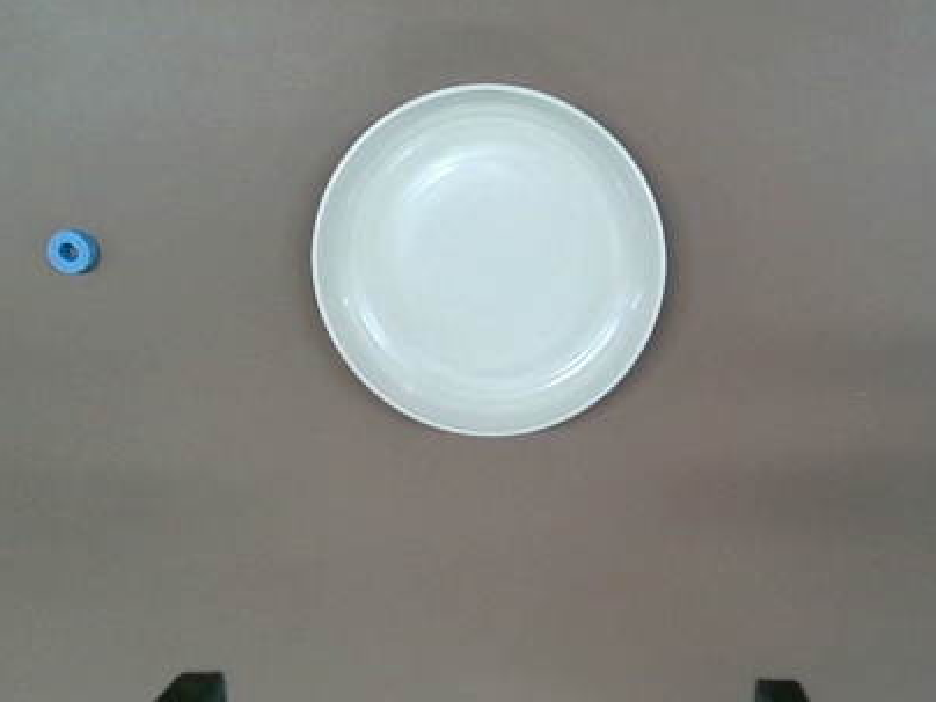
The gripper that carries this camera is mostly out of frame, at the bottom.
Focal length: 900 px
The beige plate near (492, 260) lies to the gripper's left.
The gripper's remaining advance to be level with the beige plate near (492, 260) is 37 cm.
